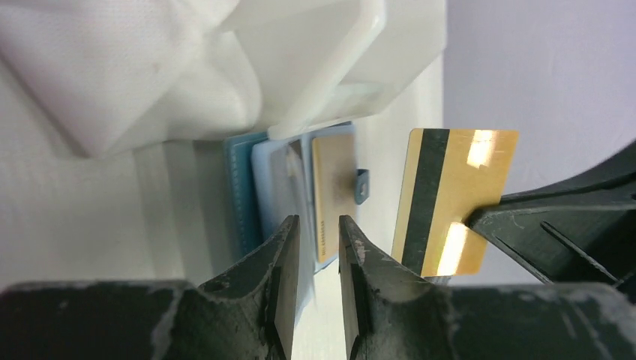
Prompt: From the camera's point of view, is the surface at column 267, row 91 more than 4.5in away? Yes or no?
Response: Yes.

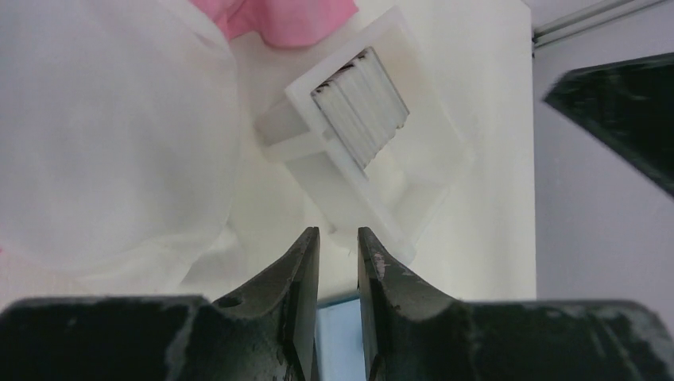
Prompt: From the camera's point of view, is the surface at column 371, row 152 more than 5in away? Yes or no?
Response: Yes.

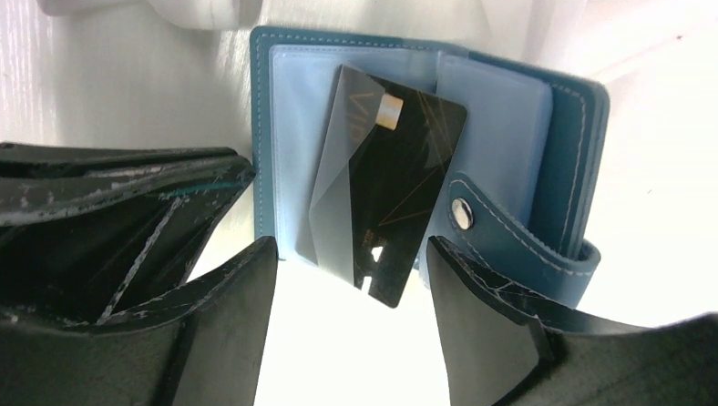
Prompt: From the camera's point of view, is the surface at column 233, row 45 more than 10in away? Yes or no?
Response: No.

